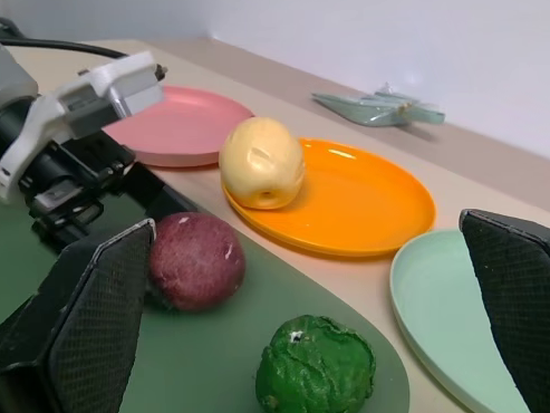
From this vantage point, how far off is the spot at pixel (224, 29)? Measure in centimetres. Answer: About 90.6 cm.
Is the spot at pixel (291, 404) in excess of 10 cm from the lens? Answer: Yep.
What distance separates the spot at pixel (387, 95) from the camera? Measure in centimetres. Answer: About 72.0 cm.
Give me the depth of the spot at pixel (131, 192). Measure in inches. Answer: About 11.6 in.
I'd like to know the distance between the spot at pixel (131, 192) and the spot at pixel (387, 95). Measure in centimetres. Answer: About 53.7 cm.
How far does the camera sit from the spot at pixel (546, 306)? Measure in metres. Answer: About 0.072 m.
